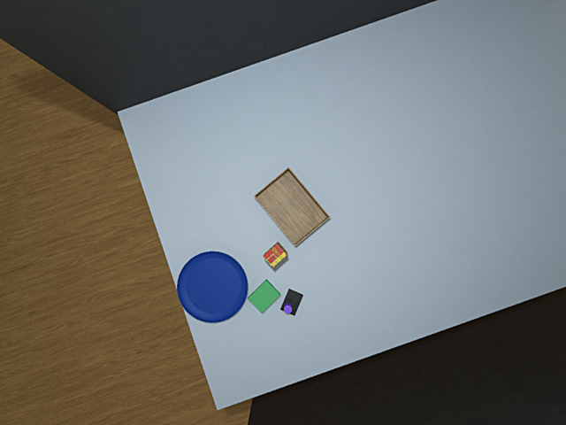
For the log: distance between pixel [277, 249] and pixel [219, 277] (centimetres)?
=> 26 centimetres
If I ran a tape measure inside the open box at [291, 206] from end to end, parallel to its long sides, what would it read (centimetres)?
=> 21 centimetres
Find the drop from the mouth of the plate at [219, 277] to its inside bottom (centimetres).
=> 2 centimetres
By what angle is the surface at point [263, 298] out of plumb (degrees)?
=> 90°
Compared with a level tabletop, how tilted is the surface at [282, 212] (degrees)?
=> 0°
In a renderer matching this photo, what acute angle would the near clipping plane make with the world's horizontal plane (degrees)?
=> 2°
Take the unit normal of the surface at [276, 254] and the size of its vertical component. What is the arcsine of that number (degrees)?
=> 90°
